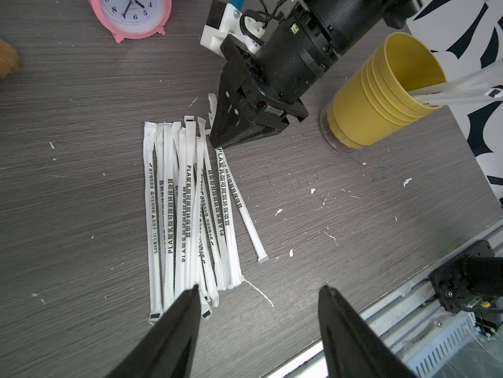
<question>The storage container near (383, 98) right of the gripper?</question>
<answer>Yes</answer>
<question>How should I move, left or right, to get my gripper in line with the straws near (190, 213)?</question>
<answer>Left</answer>
<question>how far ahead along the gripper direction is the storage container near (383, 98)</question>
<answer>23.5 centimeters</answer>
<question>Per the end effector's camera, does it need to go up or down to point at the storage container near (383, 98)?</question>
<answer>Up</answer>
<question>Given the gripper's current pointing direction, how far ahead of the fingertips is the straws near (190, 213)?</question>
<answer>16.7 centimeters</answer>
